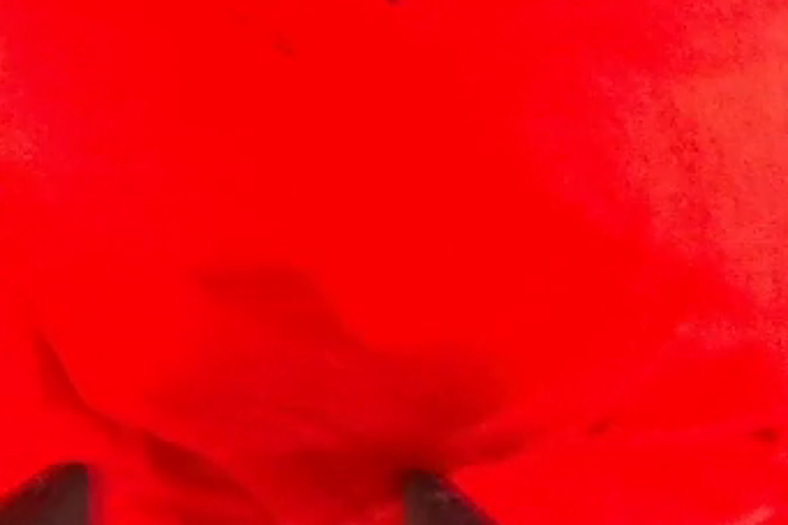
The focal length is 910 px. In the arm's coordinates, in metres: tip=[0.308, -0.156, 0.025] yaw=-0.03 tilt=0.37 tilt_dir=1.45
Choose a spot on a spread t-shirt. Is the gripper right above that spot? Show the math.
Spread t-shirt: at (248, 169)
Going straight down, the gripper lands at: (241, 455)
Offset right in the picture: about 0.002 m
Offset up in the picture: about 0.051 m
Picture right, in the arm's axes = (cos(yaw), sin(yaw)) = (cos(-0.03), sin(-0.03)) = (1.000, -0.030)
Picture up, in the arm's axes = (-sin(yaw), cos(yaw)) = (0.030, 1.000)
Move = offset right * picture right + offset up * picture up = 0.002 * (1.000, -0.030) + 0.051 * (0.030, 1.000) = (0.004, 0.051) m
Goal = tip + move = (0.308, -0.156) + (0.004, 0.051) = (0.312, -0.105) m
Distance to move = sqrt(0.004^2 + 0.051^2) = 0.051 m
Lined up (within 0.02 m)? 0.051 >= 0.02, so no
